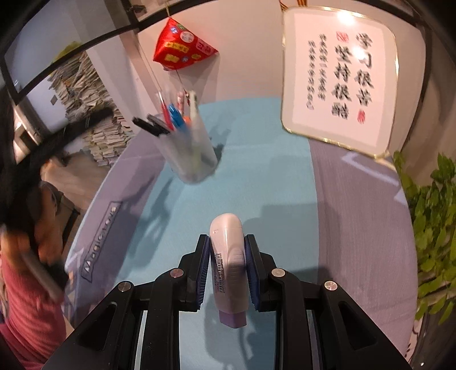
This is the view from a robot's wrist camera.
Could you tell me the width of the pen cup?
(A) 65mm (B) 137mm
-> (A)
